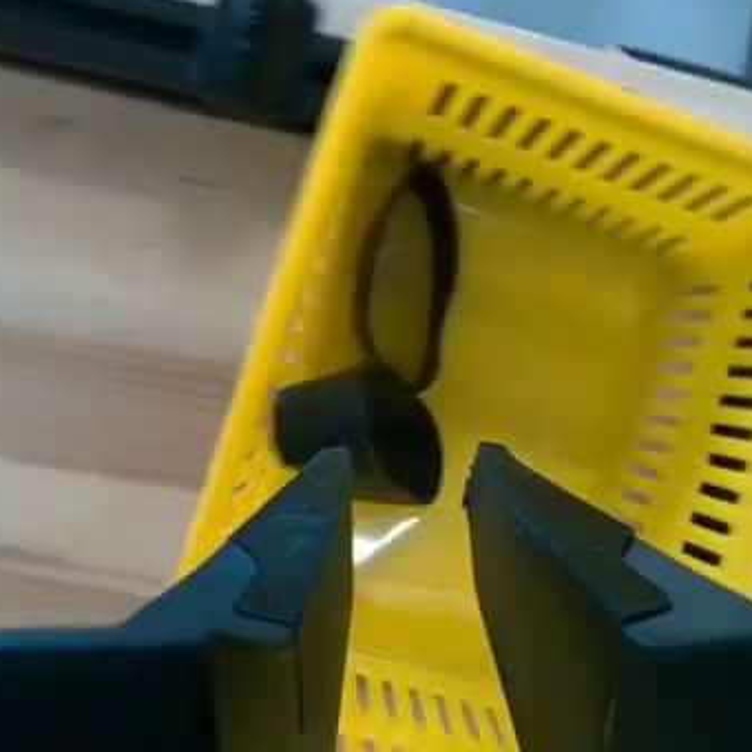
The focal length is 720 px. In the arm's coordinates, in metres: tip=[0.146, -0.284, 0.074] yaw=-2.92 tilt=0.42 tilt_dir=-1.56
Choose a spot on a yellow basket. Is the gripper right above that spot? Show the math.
Yellow basket: pixel (737, 377)
Spot straight below the gripper: (382, 448)
Gap right in the image ≈ 0.086 m
Gap up in the image ≈ 0.017 m
Image right, in the arm's axes = (cos(yaw), sin(yaw)) = (cos(-2.92), sin(-2.92)) = (-0.976, -0.220)
Image up, in the arm's axes = (-sin(yaw), cos(yaw)) = (0.220, -0.976)
Move = gap right · image right + gap up · image up = 0.086 · (-0.976, -0.220) + 0.017 · (0.220, -0.976) = (-0.080, -0.036) m
New position = tip + move = (0.146, -0.284) + (-0.080, -0.036) = (0.066, -0.320) m
Distance to move = √((-0.080)² + (-0.036)²) = 0.088 m
Lined up (within 0.02 m)? 0.088 ≥ 0.02, so no
